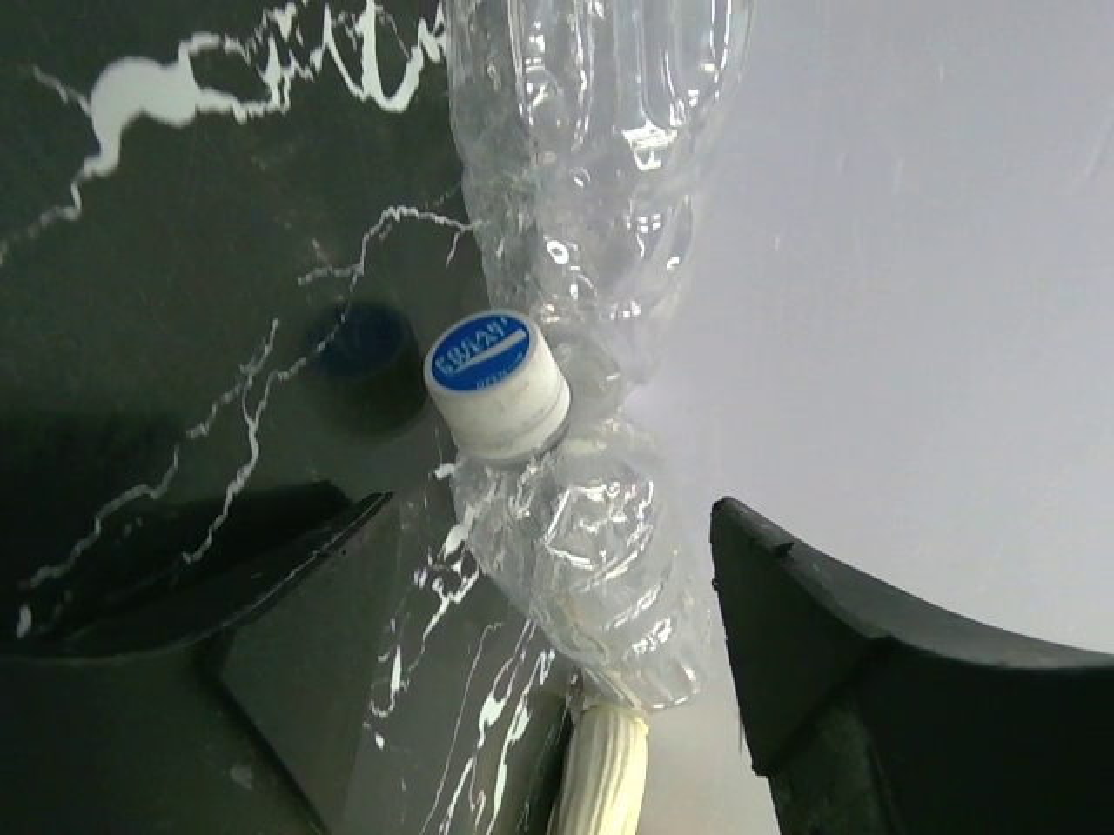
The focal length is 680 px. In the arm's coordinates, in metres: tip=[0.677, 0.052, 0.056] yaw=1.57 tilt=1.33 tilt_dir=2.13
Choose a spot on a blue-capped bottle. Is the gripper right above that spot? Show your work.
Blue-capped bottle: pixel (493, 387)
Spot straight below the gripper: (387, 488)
Error right in the picture ≈ 0.005 m
Error up in the picture ≈ 0.026 m
Picture right, in the arm's axes = (cos(yaw), sin(yaw)) = (cos(1.57), sin(1.57)) = (0.001, 1.000)
Picture up, in the arm's axes = (-sin(yaw), cos(yaw)) = (-1.000, 0.001)
Move = error right × picture right + error up × picture up = 0.005 × (0.001, 1.000) + 0.026 × (-1.000, 0.001) = (-0.026, 0.005) m
Target = tip + move = (0.677, 0.052) + (-0.026, 0.005) = (0.651, 0.057) m
Distance to move = √((-0.026)² + 0.005²) = 0.026 m
Lined up (within 0.02 m)? 0.026 ≥ 0.02, so no
